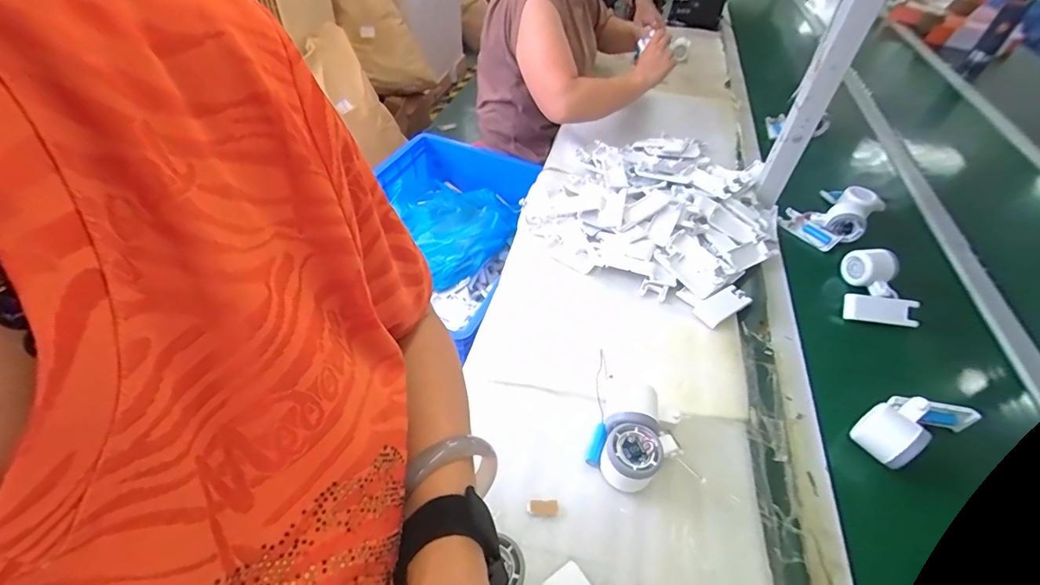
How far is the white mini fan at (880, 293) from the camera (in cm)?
74.0
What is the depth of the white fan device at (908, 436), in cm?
55.3
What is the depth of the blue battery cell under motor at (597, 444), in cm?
51.8
